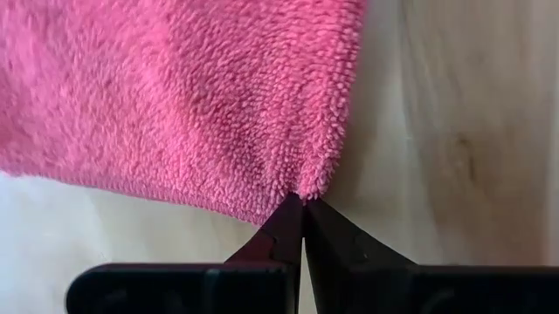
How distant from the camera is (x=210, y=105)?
0.338 ft

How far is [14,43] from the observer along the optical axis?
0.108 metres

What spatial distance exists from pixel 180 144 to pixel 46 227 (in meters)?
0.083

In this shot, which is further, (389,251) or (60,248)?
(60,248)

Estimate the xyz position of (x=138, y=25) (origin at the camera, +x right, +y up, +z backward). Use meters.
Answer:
(-0.051, 0.048, -0.101)

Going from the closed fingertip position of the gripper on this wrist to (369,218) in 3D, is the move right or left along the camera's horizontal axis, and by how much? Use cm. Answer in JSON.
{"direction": "right", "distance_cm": 2.3}

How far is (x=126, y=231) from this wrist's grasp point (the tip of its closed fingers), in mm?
82

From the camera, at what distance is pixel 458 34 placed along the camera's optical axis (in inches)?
3.40

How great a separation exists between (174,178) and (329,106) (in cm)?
6.7

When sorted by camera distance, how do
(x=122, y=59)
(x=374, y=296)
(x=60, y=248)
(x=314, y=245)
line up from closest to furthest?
(x=374, y=296) < (x=314, y=245) < (x=122, y=59) < (x=60, y=248)

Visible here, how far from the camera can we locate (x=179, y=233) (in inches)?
4.76

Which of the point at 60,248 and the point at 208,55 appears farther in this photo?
the point at 60,248

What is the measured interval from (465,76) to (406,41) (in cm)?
2.2

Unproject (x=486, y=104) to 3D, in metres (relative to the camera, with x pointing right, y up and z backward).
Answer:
(0.066, 0.018, -0.090)

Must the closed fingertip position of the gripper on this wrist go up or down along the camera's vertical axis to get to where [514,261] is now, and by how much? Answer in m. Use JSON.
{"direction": "down", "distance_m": 0.019}

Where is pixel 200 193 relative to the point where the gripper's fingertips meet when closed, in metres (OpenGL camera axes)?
(-0.043, 0.006, -0.003)

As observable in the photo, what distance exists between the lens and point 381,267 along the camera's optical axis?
0.057m

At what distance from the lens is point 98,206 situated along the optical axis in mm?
123

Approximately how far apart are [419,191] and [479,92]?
0.038 m

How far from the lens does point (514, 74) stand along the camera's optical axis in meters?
0.087

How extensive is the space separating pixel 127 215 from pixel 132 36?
0.073 m

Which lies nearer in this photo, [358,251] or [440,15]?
[358,251]

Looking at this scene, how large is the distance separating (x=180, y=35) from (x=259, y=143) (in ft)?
0.153

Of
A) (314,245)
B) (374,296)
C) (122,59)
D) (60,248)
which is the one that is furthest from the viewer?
(60,248)

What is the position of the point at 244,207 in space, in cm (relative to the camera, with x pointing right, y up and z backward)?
(-1.5, -1.9, -11.1)

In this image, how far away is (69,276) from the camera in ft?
0.450

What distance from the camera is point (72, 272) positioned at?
5.36 inches
